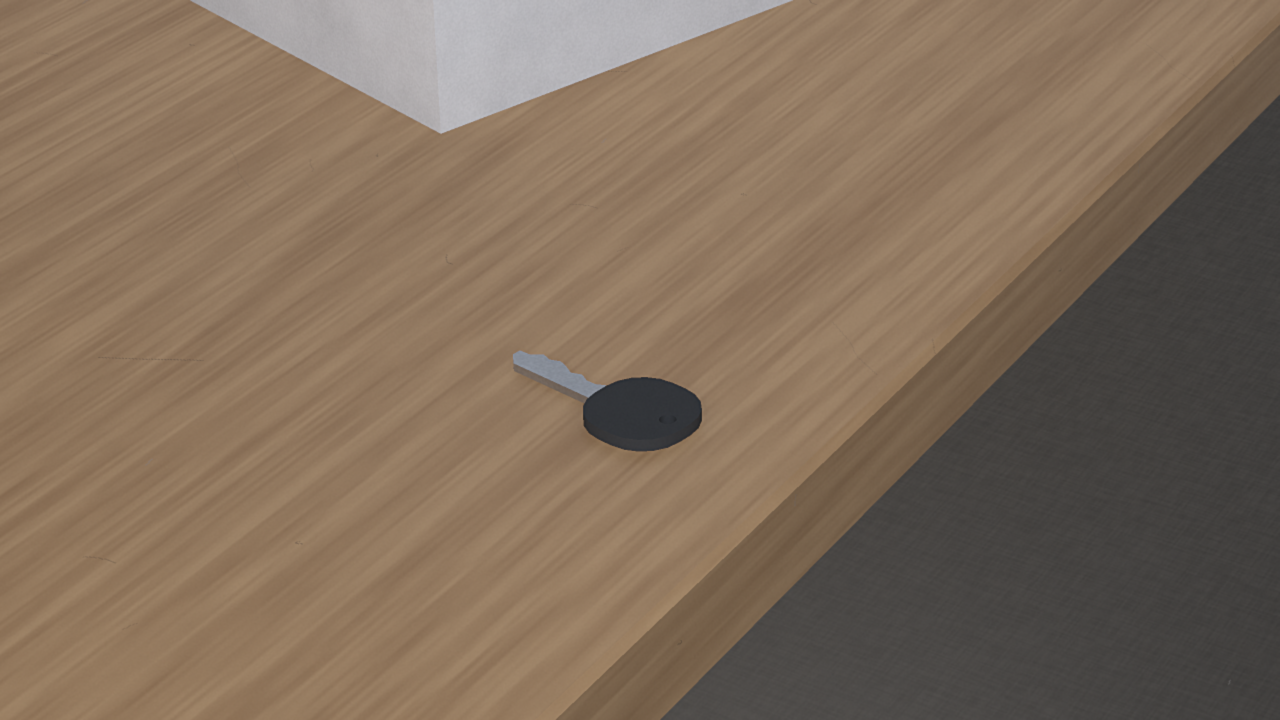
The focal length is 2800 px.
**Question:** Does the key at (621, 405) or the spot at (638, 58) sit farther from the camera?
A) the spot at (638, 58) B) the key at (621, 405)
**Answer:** A

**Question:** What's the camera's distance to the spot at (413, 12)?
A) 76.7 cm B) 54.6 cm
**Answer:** A

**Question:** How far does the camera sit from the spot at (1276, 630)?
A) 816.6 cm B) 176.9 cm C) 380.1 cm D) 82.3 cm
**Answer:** B

